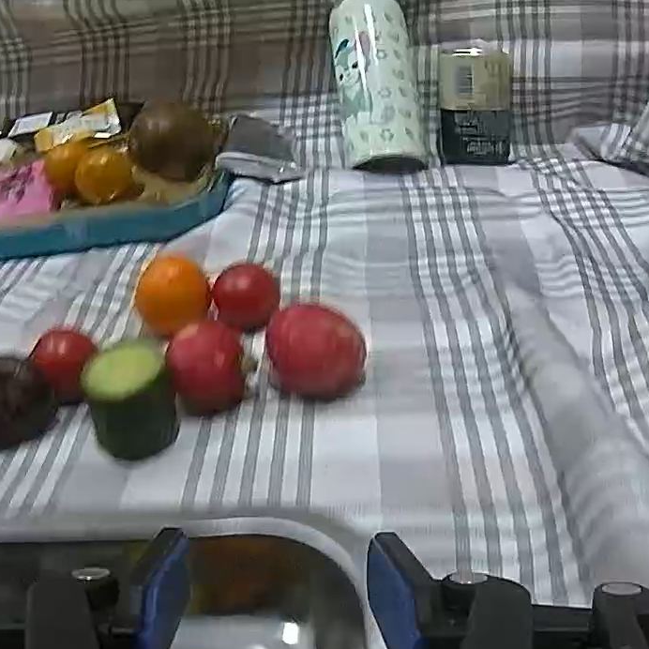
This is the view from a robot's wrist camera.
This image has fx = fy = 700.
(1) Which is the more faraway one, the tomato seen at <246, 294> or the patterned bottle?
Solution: patterned bottle
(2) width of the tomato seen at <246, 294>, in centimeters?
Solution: 3.4
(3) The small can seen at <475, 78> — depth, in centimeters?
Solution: 49.1
